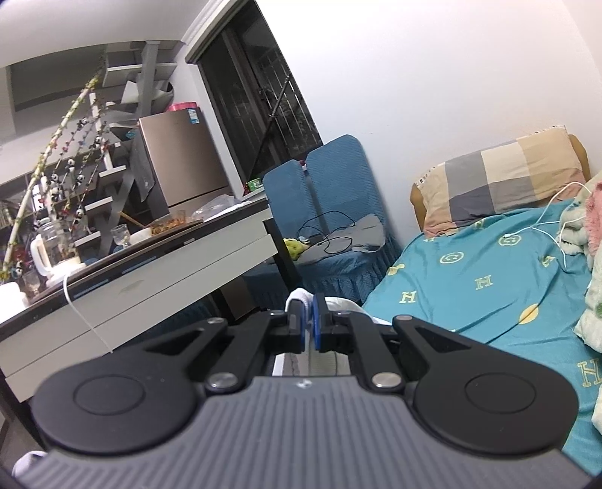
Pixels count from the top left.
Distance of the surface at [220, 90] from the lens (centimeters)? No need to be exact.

201 centimeters

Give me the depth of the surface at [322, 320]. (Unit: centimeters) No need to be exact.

10 centimeters

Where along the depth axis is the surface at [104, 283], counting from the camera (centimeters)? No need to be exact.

56 centimeters

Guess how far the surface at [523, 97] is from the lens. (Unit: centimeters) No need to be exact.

78 centimeters

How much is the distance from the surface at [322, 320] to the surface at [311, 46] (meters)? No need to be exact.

1.62 meters

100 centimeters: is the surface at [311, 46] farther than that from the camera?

Yes

